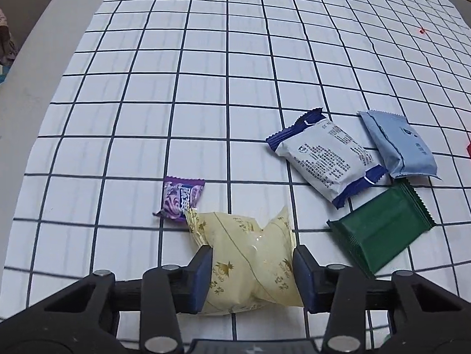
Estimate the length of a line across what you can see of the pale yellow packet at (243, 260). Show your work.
Real size ~ 5.0 cm
Edges: (239, 215), (249, 309)
Size in the image = sqrt((249 - 239)**2 + (309 - 215)**2) = 95 px
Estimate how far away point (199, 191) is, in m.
0.22
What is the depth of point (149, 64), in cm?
28.5
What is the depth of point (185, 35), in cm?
31.6
